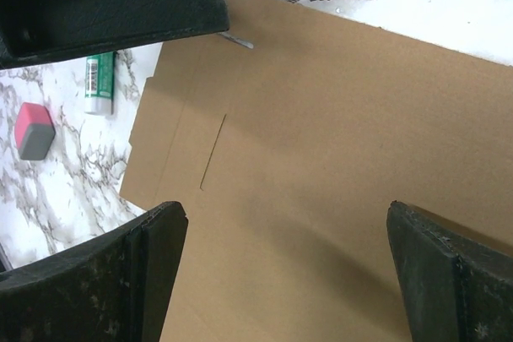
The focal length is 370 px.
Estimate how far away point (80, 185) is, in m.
0.334
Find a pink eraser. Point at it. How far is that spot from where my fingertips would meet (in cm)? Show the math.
Where the fingertips would meet: at (284, 210), depth ~ 14.9 cm
Pink eraser: at (33, 123), depth ~ 36.2 cm
Ahead = object depth - fingertip depth = 36.2 - 14.9 = 21.3 cm
Right of the fingertips ~ -25.9 cm
Down from the fingertips ~ -5.9 cm
Total distance = sqrt(ahead**2 + right**2 + down**2) = sqrt(21.3**2 + (-25.9)**2 + (-5.9)**2) = 34.0 cm
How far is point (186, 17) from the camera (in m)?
0.146
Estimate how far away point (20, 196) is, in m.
0.430
